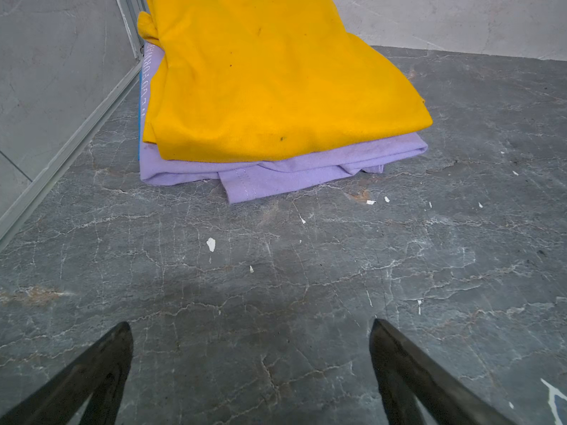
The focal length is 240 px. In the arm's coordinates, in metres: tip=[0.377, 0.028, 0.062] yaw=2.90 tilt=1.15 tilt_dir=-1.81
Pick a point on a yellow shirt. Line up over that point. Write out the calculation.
Yellow shirt: at (272, 81)
Going straight down, the gripper lands at: (253, 359)
Gap right in the picture ≈ 0.016 m
Gap up in the picture ≈ 0.155 m
Picture right, in the arm's axes = (cos(yaw), sin(yaw)) = (cos(2.90), sin(2.90)) = (-0.971, 0.239)
Picture up, in the arm's axes = (-sin(yaw), cos(yaw)) = (-0.239, -0.971)
Move = gap right * picture right + gap up * picture up = 0.016 * (-0.971, 0.239) + 0.155 * (-0.239, -0.971) = (-0.053, -0.147) m
Target = tip + move = (0.377, 0.028) + (-0.053, -0.147) = (0.324, -0.119) m
Length of the move = sqrt((-0.053)^2 + (-0.147)^2) = 0.156 m
Lined up already (within 0.02 m)? 0.156 >= 0.02, so no
